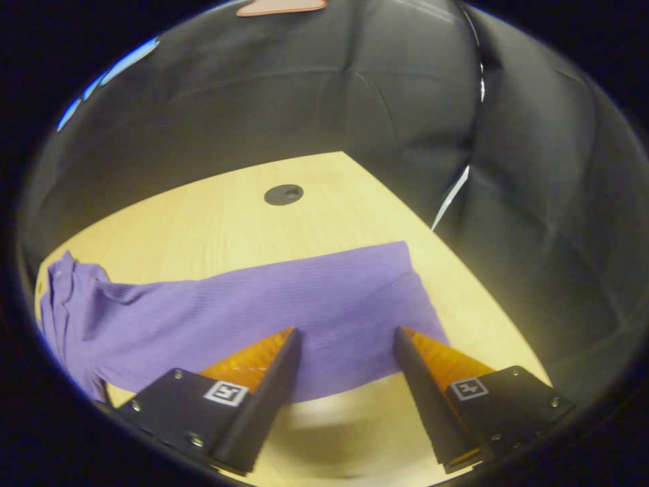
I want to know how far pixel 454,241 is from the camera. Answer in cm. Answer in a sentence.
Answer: From where the picture was taken, pixel 454,241 is about 39.6 cm away.
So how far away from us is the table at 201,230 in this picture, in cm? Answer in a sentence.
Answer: The camera sees the table at 201,230 at a depth of 22.9 cm.
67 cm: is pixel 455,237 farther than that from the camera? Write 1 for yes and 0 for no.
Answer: 0
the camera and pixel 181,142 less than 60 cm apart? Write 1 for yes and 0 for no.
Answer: 1
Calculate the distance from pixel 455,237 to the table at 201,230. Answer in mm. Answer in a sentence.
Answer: In the real scene, pixel 455,237 and the table at 201,230 are separated by 447 mm, point to point.
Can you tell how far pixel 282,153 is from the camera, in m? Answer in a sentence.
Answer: The z-distance from the camera to pixel 282,153 is 0.391 m.
